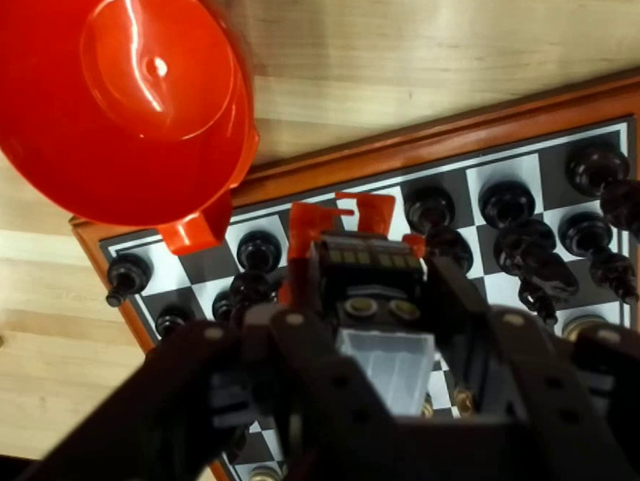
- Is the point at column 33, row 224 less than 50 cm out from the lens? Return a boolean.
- true
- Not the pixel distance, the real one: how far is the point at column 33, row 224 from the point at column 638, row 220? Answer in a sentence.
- The vector from the point at column 33, row 224 to the point at column 638, row 220 has a length of 38.2 cm.
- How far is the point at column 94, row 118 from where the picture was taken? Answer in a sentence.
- The point at column 94, row 118 appears at a camera distance of 32.3 cm.
